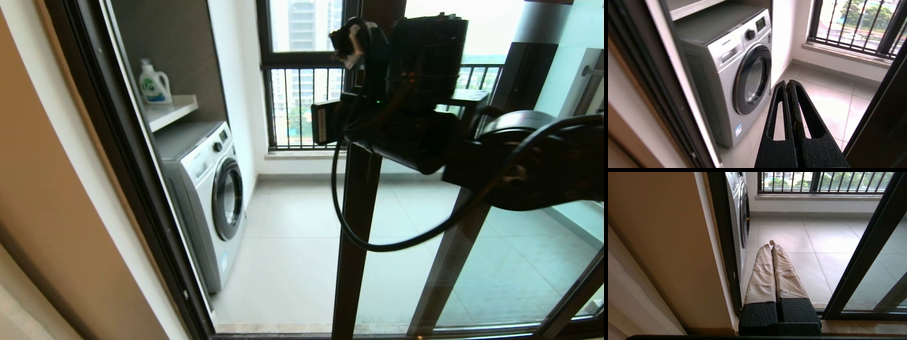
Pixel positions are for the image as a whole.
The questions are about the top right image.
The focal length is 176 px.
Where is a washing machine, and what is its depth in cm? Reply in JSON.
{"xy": [735, 72], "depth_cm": 89.9}
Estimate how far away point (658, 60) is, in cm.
52.9
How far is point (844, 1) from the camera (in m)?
1.44
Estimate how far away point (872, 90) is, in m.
1.63
